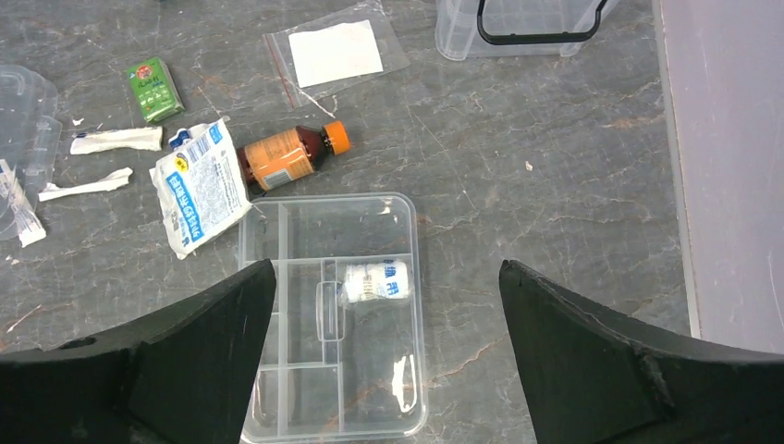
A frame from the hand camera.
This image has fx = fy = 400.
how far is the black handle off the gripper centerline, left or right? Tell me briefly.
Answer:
Around 0.155 m right.
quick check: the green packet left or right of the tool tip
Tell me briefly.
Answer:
I'm going with left.
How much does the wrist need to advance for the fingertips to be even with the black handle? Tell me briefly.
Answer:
About 0.270 m, forward only.
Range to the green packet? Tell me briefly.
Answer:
0.382 m or so.
